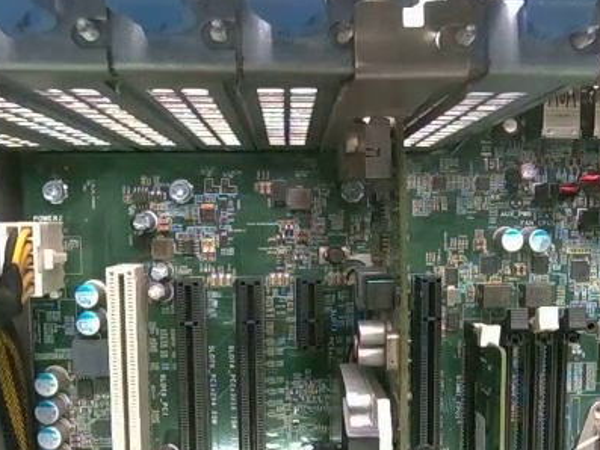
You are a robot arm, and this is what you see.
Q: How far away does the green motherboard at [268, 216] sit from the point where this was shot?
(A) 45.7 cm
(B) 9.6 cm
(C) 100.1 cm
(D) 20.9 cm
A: D
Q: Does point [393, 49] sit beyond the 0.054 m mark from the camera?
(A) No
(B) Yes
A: B
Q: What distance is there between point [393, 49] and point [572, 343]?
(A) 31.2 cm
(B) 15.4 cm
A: B
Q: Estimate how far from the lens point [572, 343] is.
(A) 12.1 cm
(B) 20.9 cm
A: B
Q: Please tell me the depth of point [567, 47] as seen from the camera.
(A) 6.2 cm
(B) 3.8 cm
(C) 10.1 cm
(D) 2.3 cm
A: C
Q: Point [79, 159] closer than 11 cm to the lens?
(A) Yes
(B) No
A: B
